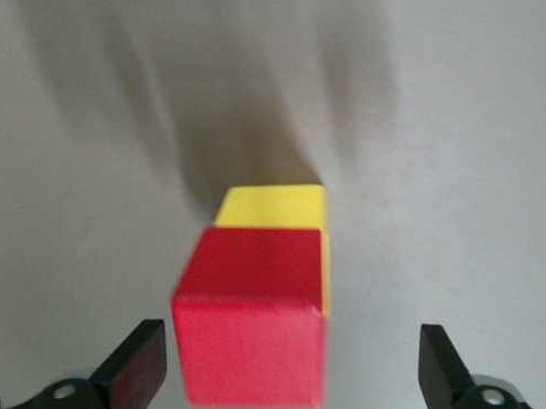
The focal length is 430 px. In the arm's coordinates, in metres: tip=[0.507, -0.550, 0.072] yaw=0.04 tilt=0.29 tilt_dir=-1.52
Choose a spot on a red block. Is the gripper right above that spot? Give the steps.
Red block: pixel (252, 318)
Going straight down, the gripper lands at: (293, 352)
Gap right in the picture ≈ -0.010 m
Gap up in the picture ≈ 0.034 m
Picture right, in the arm's axes = (cos(yaw), sin(yaw)) = (cos(0.04), sin(0.04)) = (0.999, 0.040)
Picture up, in the arm's axes = (-sin(yaw), cos(yaw)) = (-0.040, 0.999)
Move = gap right · picture right + gap up · picture up = -0.010 · (0.999, 0.040) + 0.034 · (-0.040, 0.999) = (-0.011, 0.034) m
Goal = tip + move = (0.507, -0.550) + (-0.011, 0.034) = (0.496, -0.516) m
Length of the move = √((-0.011)² + 0.034²) = 0.036 m
Lined up (within 0.02 m)? 0.036 ≥ 0.02, so no
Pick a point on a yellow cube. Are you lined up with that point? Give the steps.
Yellow cube: pixel (276, 205)
Going straight down, the gripper lands at: (293, 352)
Gap right in the picture ≈ -0.008 m
Gap up in the picture ≈ 0.040 m
Picture right, in the arm's axes = (cos(yaw), sin(yaw)) = (cos(0.04), sin(0.04)) = (0.999, 0.040)
Picture up, in the arm's axes = (-sin(yaw), cos(yaw)) = (-0.040, 0.999)
Move = gap right · picture right + gap up · picture up = -0.008 · (0.999, 0.040) + 0.040 · (-0.040, 0.999) = (-0.010, 0.040) m
Goal = tip + move = (0.507, -0.550) + (-0.010, 0.040) = (0.497, -0.510) m
Length of the move = √((-0.010)² + 0.040²) = 0.041 m
Lined up (within 0.02 m)? 0.041 ≥ 0.02, so no
